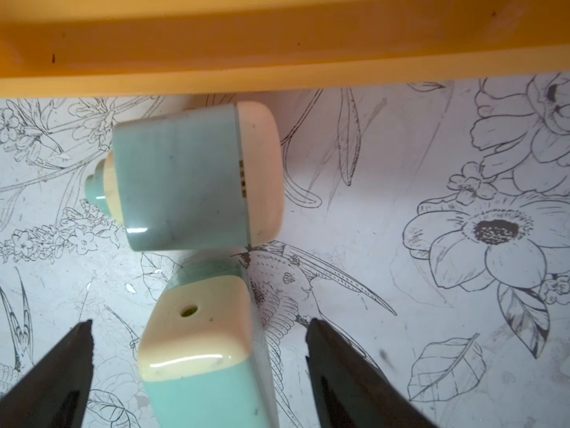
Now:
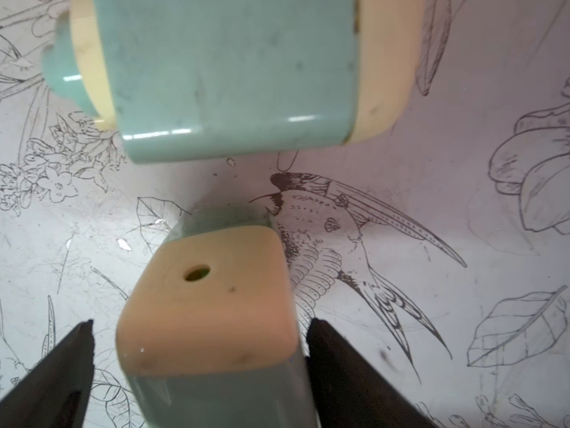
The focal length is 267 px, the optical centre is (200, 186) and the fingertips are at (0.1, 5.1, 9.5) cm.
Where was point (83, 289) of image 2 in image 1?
[97, 322]
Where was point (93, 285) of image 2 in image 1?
[105, 320]
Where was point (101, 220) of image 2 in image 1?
[113, 268]
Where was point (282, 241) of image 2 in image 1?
[250, 289]
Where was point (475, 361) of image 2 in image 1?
[415, 396]
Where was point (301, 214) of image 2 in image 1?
[264, 269]
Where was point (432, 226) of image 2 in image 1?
[365, 282]
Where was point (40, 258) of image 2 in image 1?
[66, 297]
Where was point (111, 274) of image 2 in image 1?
[120, 311]
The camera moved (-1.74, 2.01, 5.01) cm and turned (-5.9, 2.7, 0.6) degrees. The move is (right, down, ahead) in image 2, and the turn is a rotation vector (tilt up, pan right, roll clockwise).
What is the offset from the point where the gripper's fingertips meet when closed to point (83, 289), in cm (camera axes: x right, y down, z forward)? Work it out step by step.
Same point in image 1: (97, 322)
Lens distortion: small
With the camera's turn undone = (97, 322) rotated by (5.9, -2.7, -0.6) degrees = (89, 292)
Disparity in x = 89 - 83 = 6 px, too small to triangulate
Estimated depth: about 16.6 cm
Right of the camera: about -7.2 cm
Down from the camera: about 5.9 cm
From the fingertips = (right, down, depth) - fingertips = (-7.2, 5.9, 16.6) - (0.1, 5.1, 9.5) = (-7.3, 0.8, 7.1) cm
Between the fingers? no
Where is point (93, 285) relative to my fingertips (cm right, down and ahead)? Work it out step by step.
Same point in image 1: (105, 320)
Lens distortion: small
With the camera's turn undone = (105, 320) rotated by (5.9, -2.7, -0.6) degrees = (96, 290)
Disparity in y = 290 - 285 = 5 px, too small to triangulate
Estimated depth: about 16.5 cm
Right of the camera: about -6.6 cm
Down from the camera: about 5.7 cm
From the fingertips = (right, down, depth) - fingertips = (-6.6, 5.7, 16.5) - (0.1, 5.1, 9.5) = (-6.7, 0.6, 7.0) cm
Between the fingers? no
